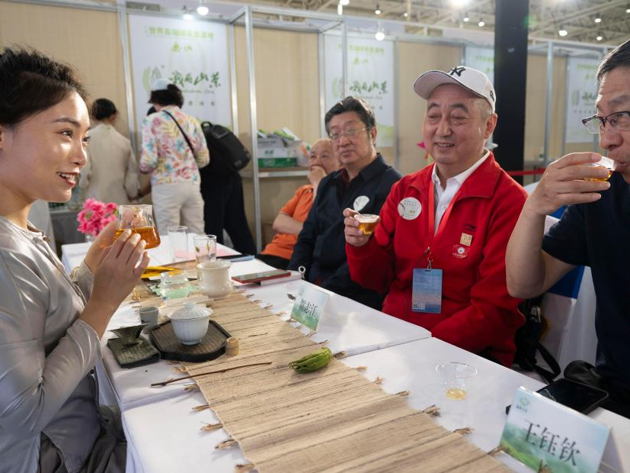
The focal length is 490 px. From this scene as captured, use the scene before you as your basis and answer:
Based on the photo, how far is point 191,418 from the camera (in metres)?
0.97

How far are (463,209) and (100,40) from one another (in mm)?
4432

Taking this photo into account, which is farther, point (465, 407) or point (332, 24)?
point (332, 24)

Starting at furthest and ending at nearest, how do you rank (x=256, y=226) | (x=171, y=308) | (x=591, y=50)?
(x=591, y=50), (x=256, y=226), (x=171, y=308)

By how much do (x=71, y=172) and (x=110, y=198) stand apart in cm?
357

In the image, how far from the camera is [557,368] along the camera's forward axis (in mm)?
1716

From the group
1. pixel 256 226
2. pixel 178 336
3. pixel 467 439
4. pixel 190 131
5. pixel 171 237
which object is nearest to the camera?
pixel 467 439

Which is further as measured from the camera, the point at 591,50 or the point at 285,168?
the point at 591,50

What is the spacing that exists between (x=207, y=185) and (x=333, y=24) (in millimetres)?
2464

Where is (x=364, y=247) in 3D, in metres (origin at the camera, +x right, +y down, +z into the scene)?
(0.20, 0.04, 1.97)

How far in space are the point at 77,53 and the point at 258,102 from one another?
6.30ft

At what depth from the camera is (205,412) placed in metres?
1.00

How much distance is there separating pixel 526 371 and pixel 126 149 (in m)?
3.97

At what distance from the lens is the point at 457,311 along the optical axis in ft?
5.99

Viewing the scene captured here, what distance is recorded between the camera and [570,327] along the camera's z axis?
5.81 ft

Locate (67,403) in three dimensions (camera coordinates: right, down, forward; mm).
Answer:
(-595, 400, 1167)

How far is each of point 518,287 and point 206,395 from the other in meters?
1.03

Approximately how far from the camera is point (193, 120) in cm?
440

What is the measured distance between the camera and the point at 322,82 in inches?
232

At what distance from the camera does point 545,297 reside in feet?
6.02

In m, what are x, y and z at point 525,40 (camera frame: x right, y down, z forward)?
(1.96, -1.83, 4.56)

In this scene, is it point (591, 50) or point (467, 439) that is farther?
point (591, 50)

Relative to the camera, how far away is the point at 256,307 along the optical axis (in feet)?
5.43
